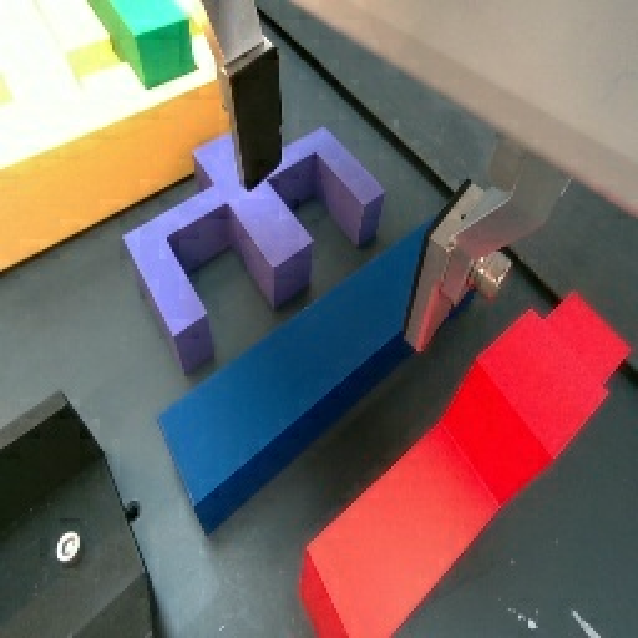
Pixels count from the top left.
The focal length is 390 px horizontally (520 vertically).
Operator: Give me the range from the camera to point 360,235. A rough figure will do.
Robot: About 27 centimeters from the camera.
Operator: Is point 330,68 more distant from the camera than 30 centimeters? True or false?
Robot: True
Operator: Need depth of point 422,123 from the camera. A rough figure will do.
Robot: It's about 32 centimeters away.
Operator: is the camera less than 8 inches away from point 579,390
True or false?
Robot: True
